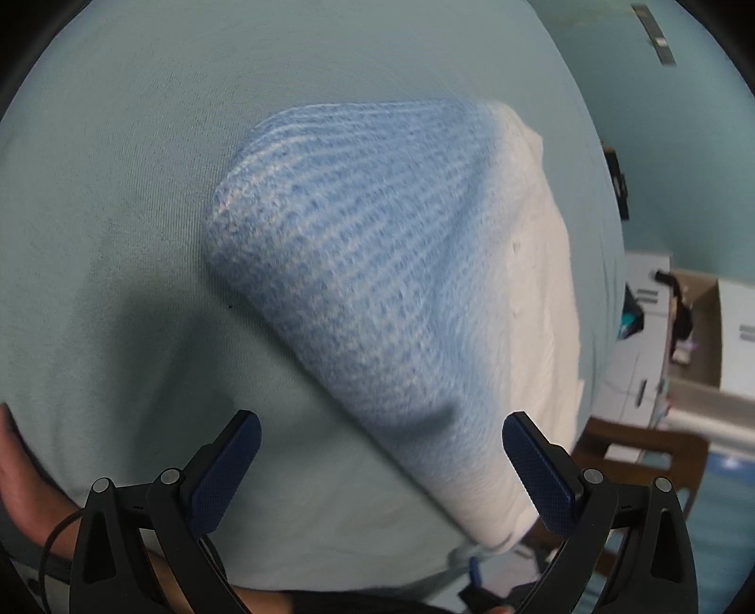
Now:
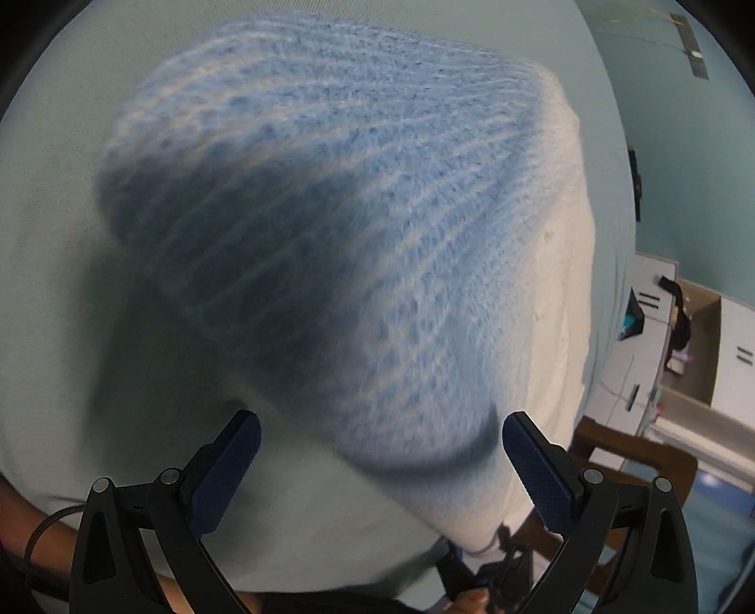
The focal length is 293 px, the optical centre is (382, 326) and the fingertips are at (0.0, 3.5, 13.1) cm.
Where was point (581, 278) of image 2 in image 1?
[559, 282]
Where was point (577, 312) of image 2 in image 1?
[561, 311]
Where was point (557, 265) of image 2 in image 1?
[530, 270]
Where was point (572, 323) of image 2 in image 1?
[556, 320]
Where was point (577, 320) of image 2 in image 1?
[561, 318]
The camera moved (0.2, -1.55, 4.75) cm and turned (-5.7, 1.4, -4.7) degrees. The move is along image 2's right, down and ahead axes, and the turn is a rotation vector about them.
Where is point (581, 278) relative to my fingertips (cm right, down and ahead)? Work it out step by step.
In image 1: (559, 282)
Lens distortion: too large to triangulate
Depth ≈ 25.2 cm
Right of the camera ≈ 20.9 cm
Down from the camera ≈ -5.0 cm
Offset = (right, down, depth) − fingertips = (20.9, -5.0, 25.2) − (0.0, 3.5, 13.1) = (20.9, -8.5, 12.1) cm
Would the fingertips close on that exact spot? no
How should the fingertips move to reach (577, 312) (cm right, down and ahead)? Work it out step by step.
In image 1: (561, 311)
Lens distortion: too large to triangulate
Depth ≈ 26.5 cm
Right of the camera ≈ 21.2 cm
Down from the camera ≈ -1.5 cm
Offset = (right, down, depth) − fingertips = (21.2, -1.5, 26.5) − (0.0, 3.5, 13.1) = (21.2, -5.0, 13.4) cm
Would the fingertips close on that exact spot? no
